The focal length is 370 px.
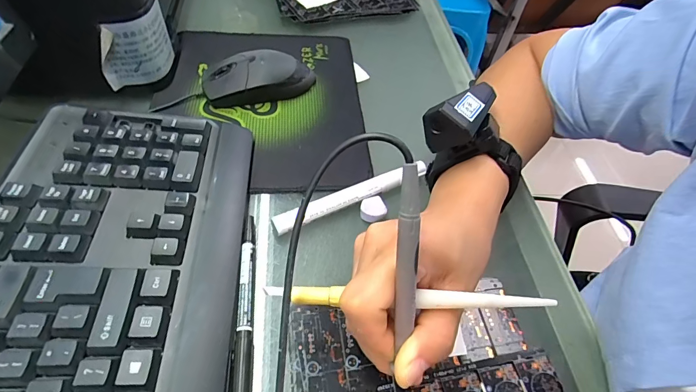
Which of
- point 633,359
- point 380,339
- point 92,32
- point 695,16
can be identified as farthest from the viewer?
point 92,32

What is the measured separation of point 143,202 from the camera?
10.23 inches

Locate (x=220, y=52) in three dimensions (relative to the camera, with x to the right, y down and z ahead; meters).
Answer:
(-0.154, -0.174, 0.448)

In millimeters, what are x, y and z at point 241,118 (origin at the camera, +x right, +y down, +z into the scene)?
(-105, -76, 362)

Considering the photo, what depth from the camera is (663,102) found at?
23.9 cm

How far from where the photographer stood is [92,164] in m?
0.264

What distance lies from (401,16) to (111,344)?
0.501m

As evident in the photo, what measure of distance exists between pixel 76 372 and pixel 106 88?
0.263 meters

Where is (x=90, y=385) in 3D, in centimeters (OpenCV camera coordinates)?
(-13.0, 9.5, 18.6)

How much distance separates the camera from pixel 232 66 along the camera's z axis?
14.31 inches

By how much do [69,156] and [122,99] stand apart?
11.9 cm

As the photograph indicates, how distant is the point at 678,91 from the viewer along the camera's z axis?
0.761 ft

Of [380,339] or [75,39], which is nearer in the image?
[380,339]

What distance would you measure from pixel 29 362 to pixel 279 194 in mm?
184

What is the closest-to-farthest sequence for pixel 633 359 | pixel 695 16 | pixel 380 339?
1. pixel 380 339
2. pixel 633 359
3. pixel 695 16

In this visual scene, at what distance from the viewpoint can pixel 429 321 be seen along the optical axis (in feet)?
0.611

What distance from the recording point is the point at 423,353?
0.583ft

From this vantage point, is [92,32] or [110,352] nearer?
[110,352]

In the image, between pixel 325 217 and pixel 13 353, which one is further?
pixel 325 217

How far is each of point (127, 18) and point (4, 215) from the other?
0.600ft

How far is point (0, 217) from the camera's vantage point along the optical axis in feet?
0.744

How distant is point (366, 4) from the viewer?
50.6 centimetres

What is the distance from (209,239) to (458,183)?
0.179m
